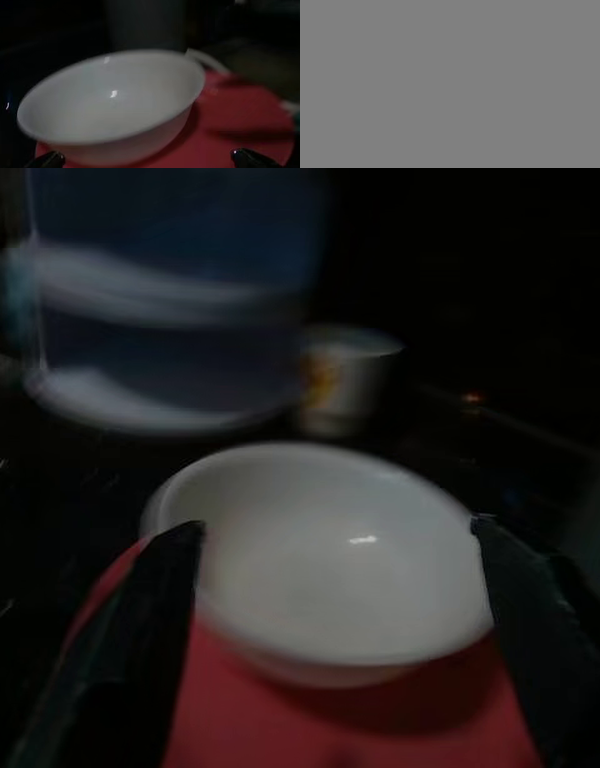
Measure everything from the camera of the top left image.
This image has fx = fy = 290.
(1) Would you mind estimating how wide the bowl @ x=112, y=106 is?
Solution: Just about 13.6 centimetres.
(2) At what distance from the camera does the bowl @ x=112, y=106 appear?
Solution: It's about 27.9 centimetres away.
